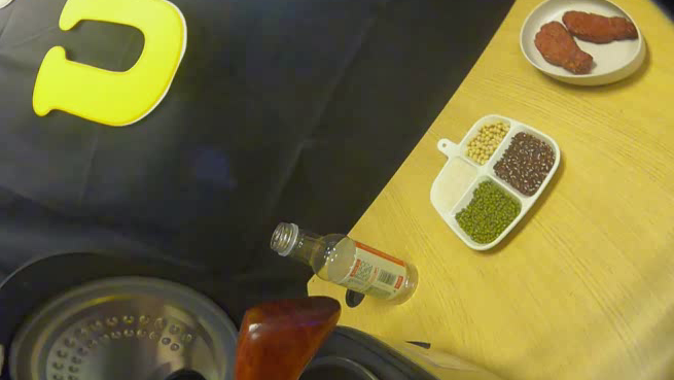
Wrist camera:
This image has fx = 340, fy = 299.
[request] Next, the distance between point <494, 215> and point <315, 223>. Report lengths in cm. Answer in JSON.
[reply] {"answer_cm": 41.6}
[request] how far is it point <340, 216> to point <121, 307>
Report lengths in cm. Answer in JSON.
[reply] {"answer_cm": 52.8}
[request] i need the depth for point <14, 220>
Report lengths in cm. Answer in JSON.
[reply] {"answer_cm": 52.4}
[request] For this image, determine the depth of point <250, 33>. Report lengths in cm. Answer in JSON.
[reply] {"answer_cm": 53.6}
